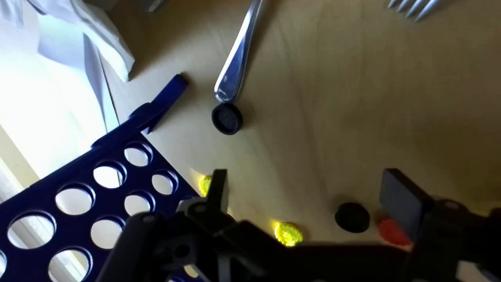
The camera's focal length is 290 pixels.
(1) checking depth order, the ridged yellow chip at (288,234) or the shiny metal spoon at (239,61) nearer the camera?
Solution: the shiny metal spoon
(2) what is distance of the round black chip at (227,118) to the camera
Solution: 273 mm
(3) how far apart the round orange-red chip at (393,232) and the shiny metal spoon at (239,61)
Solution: 201 mm
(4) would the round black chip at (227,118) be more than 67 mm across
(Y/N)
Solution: N
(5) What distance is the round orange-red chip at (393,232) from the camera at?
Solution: 255 mm
